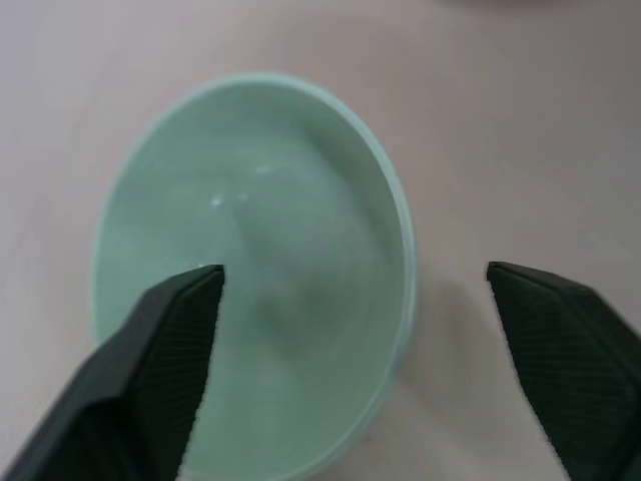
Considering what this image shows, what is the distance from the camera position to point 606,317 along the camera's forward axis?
6.8cm

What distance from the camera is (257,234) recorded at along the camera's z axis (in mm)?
161

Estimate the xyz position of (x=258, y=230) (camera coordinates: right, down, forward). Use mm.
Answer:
(-25, -5, 161)

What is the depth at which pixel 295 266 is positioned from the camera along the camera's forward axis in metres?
0.155

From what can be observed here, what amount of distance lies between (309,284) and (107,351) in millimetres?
95

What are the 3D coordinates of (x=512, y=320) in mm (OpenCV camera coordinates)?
(45, 18, 91)

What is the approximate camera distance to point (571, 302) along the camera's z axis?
71 millimetres

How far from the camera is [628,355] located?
6.1 cm

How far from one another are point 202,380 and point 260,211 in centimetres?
8.9

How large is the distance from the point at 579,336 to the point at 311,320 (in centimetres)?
9.5

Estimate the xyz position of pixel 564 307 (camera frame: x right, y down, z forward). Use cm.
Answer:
(4.5, 1.2, 7.2)

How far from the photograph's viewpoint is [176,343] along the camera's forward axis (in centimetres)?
7.0

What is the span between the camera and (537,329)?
80mm

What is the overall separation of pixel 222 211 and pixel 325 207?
0.044 metres

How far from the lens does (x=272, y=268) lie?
0.159 meters

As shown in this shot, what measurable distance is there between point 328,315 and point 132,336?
0.292 feet

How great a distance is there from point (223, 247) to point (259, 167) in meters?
0.036

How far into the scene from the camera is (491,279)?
0.330 ft
